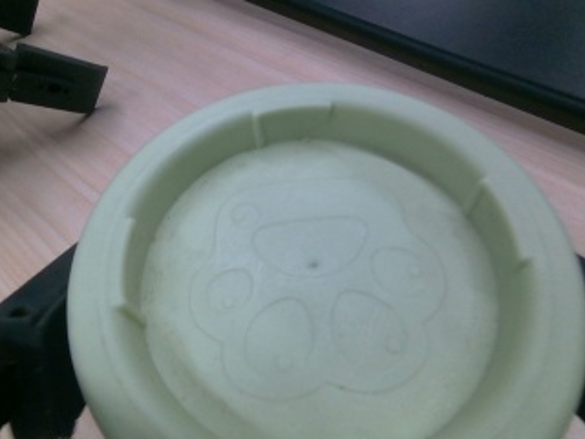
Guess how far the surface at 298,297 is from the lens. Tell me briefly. The surface at 298,297 sits 2.4 inches from the camera.
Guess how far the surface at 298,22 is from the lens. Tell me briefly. The surface at 298,22 sits 8.8 inches from the camera.
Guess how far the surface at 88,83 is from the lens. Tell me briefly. The surface at 88,83 sits 6.8 inches from the camera.
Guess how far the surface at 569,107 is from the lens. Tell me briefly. The surface at 569,107 sits 6.5 inches from the camera.
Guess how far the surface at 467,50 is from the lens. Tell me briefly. The surface at 467,50 sits 7.5 inches from the camera.
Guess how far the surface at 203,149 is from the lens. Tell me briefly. The surface at 203,149 sits 2.9 inches from the camera.
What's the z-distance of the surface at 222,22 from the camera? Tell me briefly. In camera coordinates, the surface at 222,22 has a depth of 9.0 inches.
